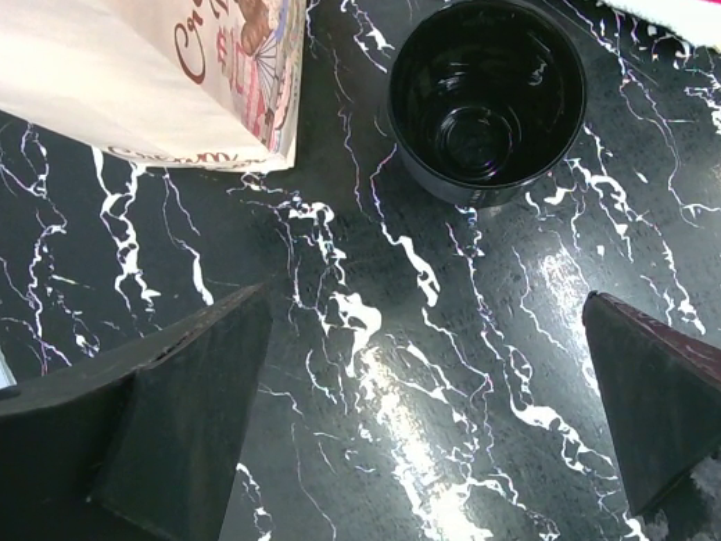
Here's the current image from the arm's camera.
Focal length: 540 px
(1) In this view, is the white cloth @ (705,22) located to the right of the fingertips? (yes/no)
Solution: yes
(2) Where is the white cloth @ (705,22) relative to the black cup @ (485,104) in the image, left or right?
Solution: right
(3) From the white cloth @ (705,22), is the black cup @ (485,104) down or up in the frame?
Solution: down
